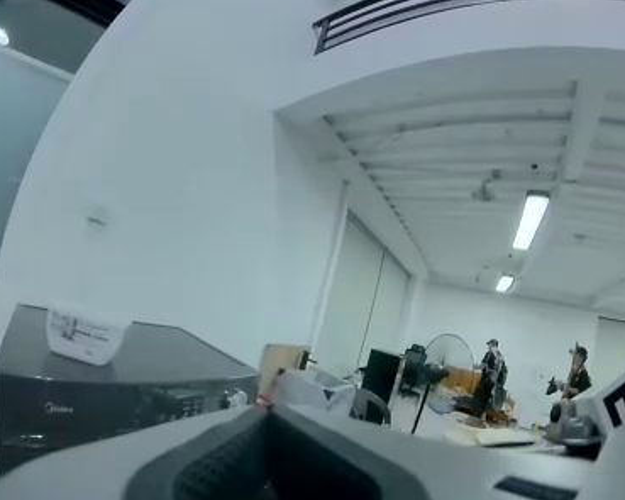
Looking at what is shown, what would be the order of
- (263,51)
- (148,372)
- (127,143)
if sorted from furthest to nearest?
(263,51) → (127,143) → (148,372)

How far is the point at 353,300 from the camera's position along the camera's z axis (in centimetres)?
326.3

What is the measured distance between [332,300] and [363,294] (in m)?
0.835

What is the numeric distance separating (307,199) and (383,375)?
2.245 meters

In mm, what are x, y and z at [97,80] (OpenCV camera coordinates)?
(-924, -820, 816)

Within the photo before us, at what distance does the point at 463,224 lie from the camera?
10.727 ft

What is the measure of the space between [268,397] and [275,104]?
2.267 metres

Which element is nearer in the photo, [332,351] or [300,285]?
[300,285]

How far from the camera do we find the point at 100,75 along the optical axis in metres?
0.823

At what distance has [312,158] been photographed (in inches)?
84.98

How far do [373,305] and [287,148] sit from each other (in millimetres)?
2792

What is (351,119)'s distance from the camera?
6.779 ft

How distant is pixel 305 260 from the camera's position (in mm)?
2165

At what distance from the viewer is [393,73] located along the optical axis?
4.262ft

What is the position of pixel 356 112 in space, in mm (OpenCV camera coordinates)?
(370, -1093, 1972)

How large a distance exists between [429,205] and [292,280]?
2079mm

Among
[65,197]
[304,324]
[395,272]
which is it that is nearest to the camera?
[65,197]

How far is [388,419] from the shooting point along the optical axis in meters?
2.299

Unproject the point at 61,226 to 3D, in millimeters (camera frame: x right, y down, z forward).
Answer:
(-1029, -135, 764)

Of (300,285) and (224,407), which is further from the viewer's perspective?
(300,285)

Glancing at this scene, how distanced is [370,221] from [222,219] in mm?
2281

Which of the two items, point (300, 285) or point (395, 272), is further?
point (395, 272)

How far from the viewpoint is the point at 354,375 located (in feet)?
11.523
